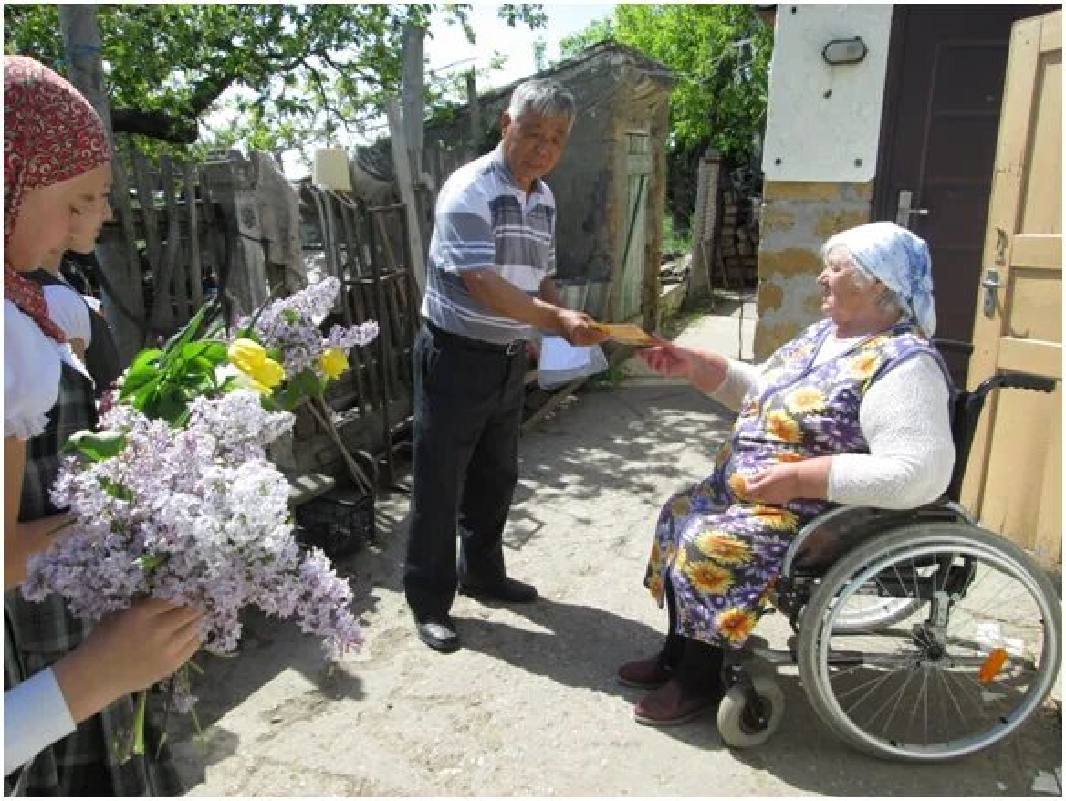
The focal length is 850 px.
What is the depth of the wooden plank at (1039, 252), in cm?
336.3
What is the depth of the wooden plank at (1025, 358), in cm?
341.0
